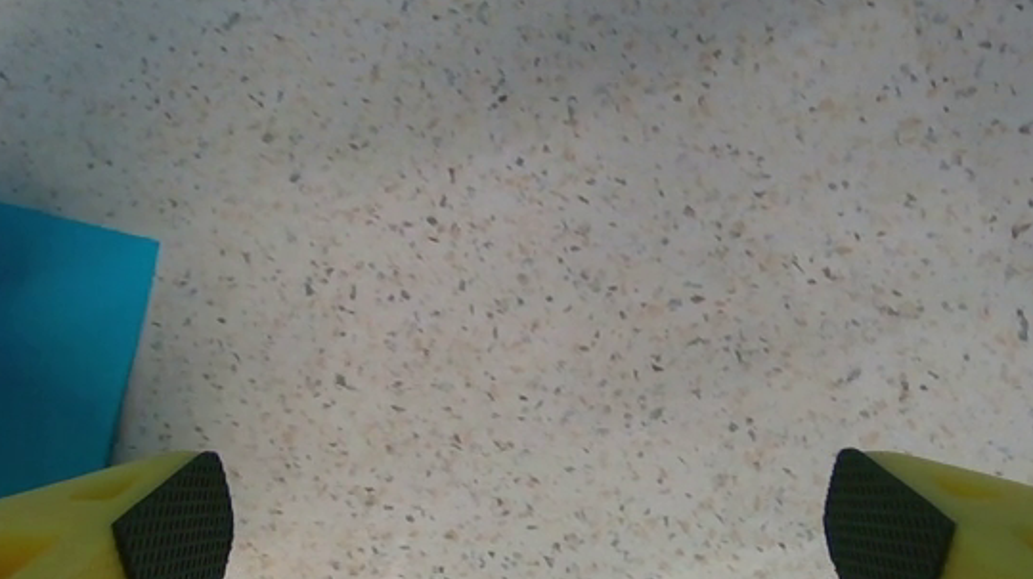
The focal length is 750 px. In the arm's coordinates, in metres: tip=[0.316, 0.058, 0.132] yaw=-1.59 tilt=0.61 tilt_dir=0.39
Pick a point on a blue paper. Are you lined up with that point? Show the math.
Blue paper: pixel (23, 300)
Spot straight below the gripper: (643, 375)
Offset right in the picture ~ -0.227 m
Offset up in the picture ~ 0.021 m
Picture right, in the arm's axes = (cos(yaw), sin(yaw)) = (cos(-1.59), sin(-1.59)) = (-0.019, -1.000)
Picture up, in the arm's axes = (-sin(yaw), cos(yaw)) = (1.000, -0.019)
Move = offset right * picture right + offset up * picture up = -0.227 * (-0.019, -1.000) + 0.021 * (1.000, -0.019) = (0.025, 0.227) m
New position = tip + move = (0.316, 0.058) + (0.025, 0.227) = (0.341, 0.285) m
Length of the move = sqrt(0.025**2 + 0.227**2) = 0.228 m
Lined up (within 0.02 m)? 0.228 >= 0.02, so no
